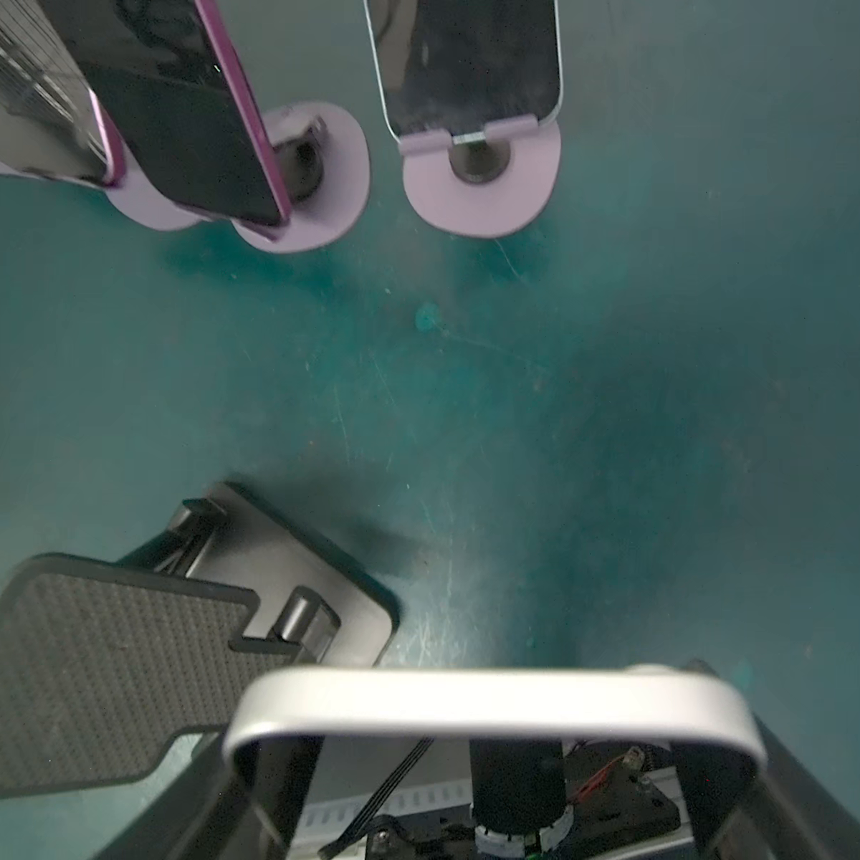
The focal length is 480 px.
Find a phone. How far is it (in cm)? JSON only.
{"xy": [466, 58], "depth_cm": 18.2}
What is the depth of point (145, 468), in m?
0.251
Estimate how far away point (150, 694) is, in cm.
15.1
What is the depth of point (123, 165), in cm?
22.1
